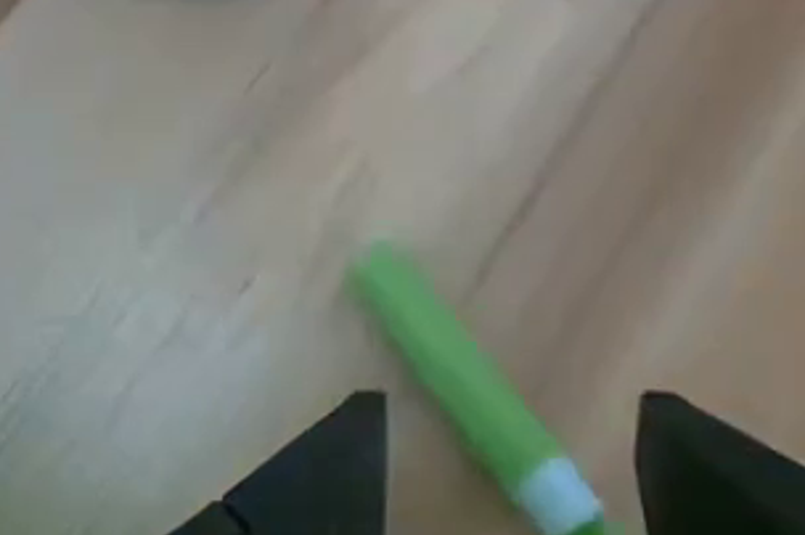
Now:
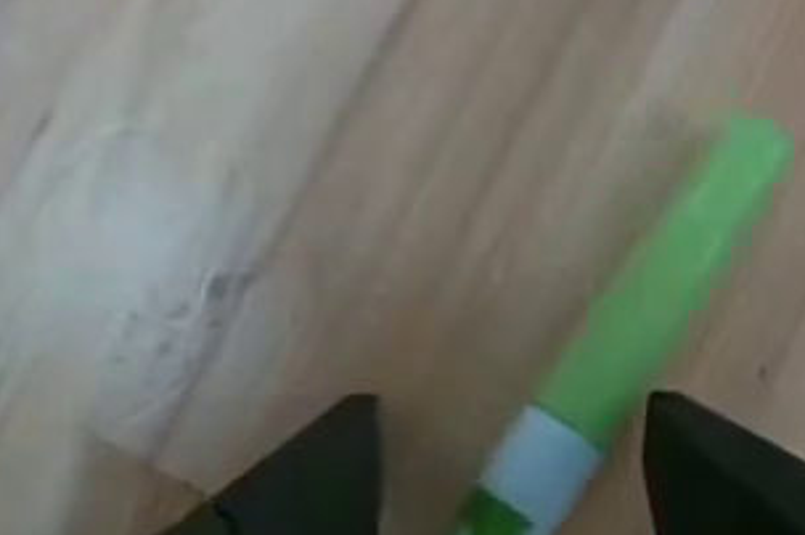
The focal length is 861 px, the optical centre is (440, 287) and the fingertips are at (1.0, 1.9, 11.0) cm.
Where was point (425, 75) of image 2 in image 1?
[523, 270]
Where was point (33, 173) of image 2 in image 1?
[228, 326]
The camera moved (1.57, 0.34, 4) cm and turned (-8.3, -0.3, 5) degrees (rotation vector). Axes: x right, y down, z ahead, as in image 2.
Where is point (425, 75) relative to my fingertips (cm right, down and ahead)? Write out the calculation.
In image 1: (523, 270)
Lens distortion: small
Without the rotation = (523, 270) rotated by (8.3, 0.3, -5) degrees = (521, 137)
Shift in x = 521 - 425 = 96 px
Pixels from centre = 521 - 440 = 81 px
Depth = (focal length * move right - pixels from centre * move ahead) / shift = (861 * 1.57 - 81 * 4) / 96 = (1351.77 - 324) / 96 = 1027.77 / 96 = 10.7 cm
Right of the camera = (x - centre x) * depth / focal length = (425 - 440) * 10.7 / 861 = -0.2 cm
Down from the camera = (y - centre y) * depth / focal length = (75 - 287) * 10.7 / 861 = -2.6 cm
From the fingertips = (right, down, depth) - fingertips = (-0.2, -2.6, 10.7) - (1.0, 1.9, 11.0) = (-1.2, -4.5, -0.3) cm
Between the fingers? no
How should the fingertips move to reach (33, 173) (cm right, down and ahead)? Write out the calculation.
In image 1: (228, 326)
Lens distortion: small
Without the rotation = (228, 326) rotated by (8.3, 0.3, -5) degrees = (231, 219)
Shift in x = 231 - 33 = 198 px
Pixels from centre = 231 - 440 = -209 px
Depth = (focal length * move right - pixels from centre * move ahead) / shift = (861 * 1.57 - (-209) * 4) / 198 = (1351.77 - (-836)) / 198 = 2187.77 / 198 = 11.0 cm
Right of the camera = (x - centre x) * depth / focal length = (33 - 440) * 11.0 / 861 = -5.2 cm
Down from the camera = (y - centre y) * depth / focal length = (173 - 287) * 11.0 / 861 = -1.5 cm
From the fingertips = (right, down, depth) - fingertips = (-5.2, -1.5, 11.0) - (1.0, 1.9, 11.0) = (-6.2, -3.4, 0.0) cm
Between the fingers? no
